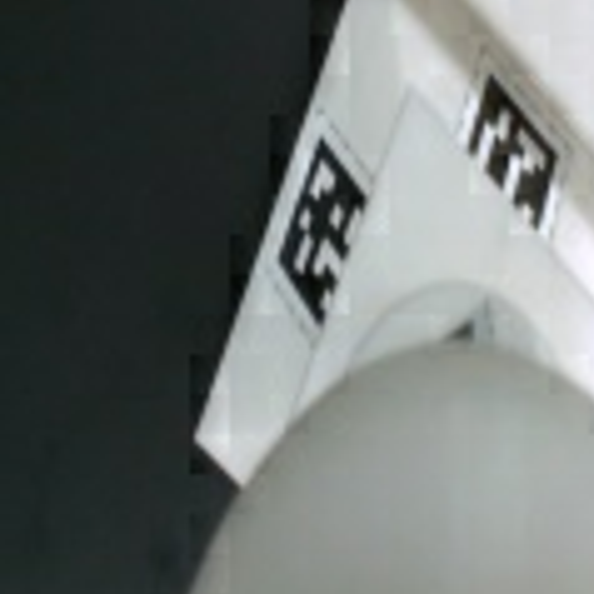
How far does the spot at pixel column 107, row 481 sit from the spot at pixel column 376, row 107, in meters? 0.091 m.
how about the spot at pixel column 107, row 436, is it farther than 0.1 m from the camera Yep.
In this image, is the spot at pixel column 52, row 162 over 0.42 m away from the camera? Nope.
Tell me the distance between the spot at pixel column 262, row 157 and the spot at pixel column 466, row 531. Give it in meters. 0.136 m.
